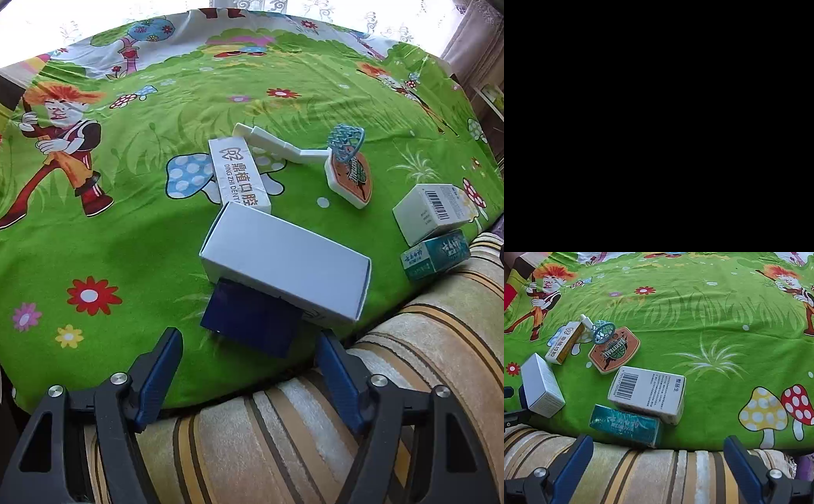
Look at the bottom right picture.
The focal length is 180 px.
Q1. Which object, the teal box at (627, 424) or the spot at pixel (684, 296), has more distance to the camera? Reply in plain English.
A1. That's the spot at pixel (684, 296).

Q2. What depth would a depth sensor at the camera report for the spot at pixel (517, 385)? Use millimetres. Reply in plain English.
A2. I'd estimate 245 mm.

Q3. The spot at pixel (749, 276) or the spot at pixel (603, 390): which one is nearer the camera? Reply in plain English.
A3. The closer one is the spot at pixel (603, 390).

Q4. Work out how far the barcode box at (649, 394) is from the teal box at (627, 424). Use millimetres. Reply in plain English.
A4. It comes to 35 mm.

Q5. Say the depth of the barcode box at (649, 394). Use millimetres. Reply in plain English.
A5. About 165 mm.

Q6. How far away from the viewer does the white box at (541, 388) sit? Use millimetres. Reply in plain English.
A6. It's roughly 183 mm from the lens.

